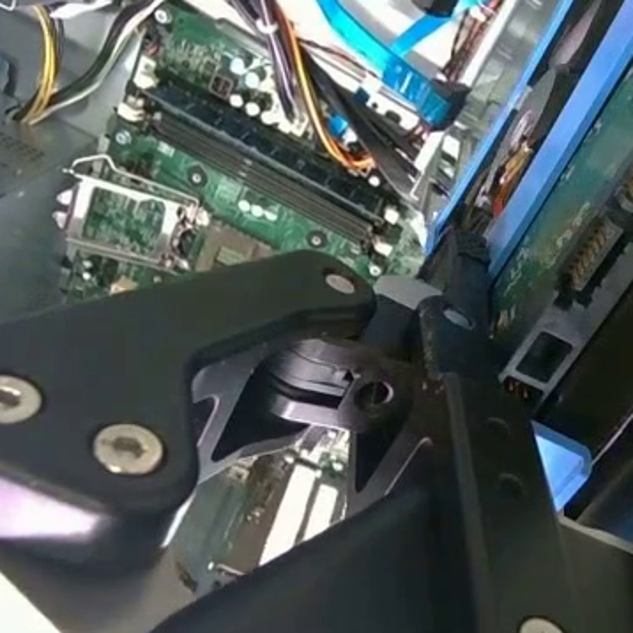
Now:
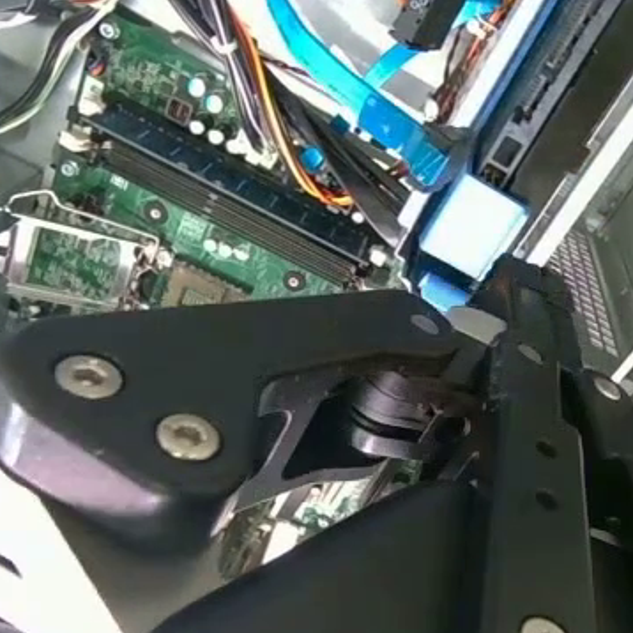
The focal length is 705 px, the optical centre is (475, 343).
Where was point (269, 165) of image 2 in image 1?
[299, 133]
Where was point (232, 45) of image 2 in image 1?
[274, 26]
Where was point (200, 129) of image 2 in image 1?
[239, 103]
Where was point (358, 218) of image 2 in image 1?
[374, 181]
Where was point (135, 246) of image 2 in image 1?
[178, 207]
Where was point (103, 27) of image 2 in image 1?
[158, 13]
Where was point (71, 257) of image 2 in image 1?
[120, 217]
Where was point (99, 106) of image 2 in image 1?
[154, 81]
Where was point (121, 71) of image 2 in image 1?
[171, 52]
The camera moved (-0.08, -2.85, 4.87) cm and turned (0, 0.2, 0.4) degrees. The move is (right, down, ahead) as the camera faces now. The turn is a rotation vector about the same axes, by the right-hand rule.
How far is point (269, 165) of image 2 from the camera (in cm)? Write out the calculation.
Same point in image 1: (299, 133)
Lens distortion: small
Without the rotation = (299, 133) rotated by (0, -0.2, -0.4) degrees = (295, 134)
Parallax in y = 134 - 165 = -31 px
Pixels from centre = 134 - 343 = -209 px
Depth = (focal length * move down - pixels from centre * move ahead) / parallax = (705 * (-2.85) - (-209) * 4.87) / (-31) = (-2009.25 - (-1017.83)) / (-31) = -991.42 / (-31) = 32.0 cm
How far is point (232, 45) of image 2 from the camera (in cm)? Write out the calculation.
Same point in image 1: (274, 26)
Lens distortion: small
Without the rotation = (274, 26) rotated by (0, -0.2, -0.4) degrees = (269, 27)
Parallax in x = 269 - 232 = 37 px
Pixels from centre = 269 - 475 = -206 px
Depth = (focal length * move right - pixels from centre * move ahead) / parallax = (705 * (-0.08) - (-206) * 4.87) / 37 = (-56.4 - (-1003.22)) / 37 = 946.82 / 37 = 25.6 cm
